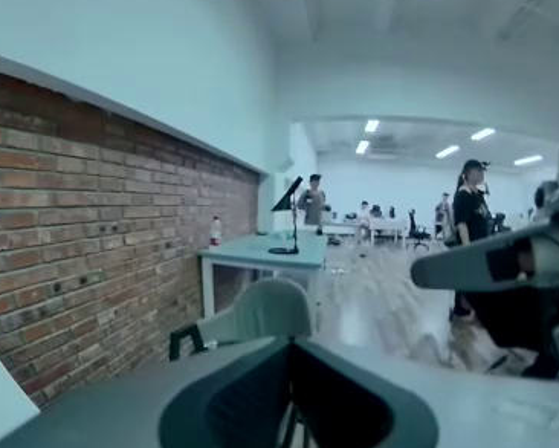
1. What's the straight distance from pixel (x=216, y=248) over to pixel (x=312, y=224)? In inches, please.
Approx. 95.5 in.
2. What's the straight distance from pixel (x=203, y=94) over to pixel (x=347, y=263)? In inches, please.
Approx. 145.6 in.
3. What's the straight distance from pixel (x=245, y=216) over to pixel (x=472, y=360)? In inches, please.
Approx. 91.6 in.
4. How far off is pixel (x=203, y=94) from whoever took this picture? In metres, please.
Approx. 1.177 m.
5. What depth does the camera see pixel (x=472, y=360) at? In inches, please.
Approx. 50.2 in.
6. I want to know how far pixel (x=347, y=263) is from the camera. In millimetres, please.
Approx. 4121 mm.
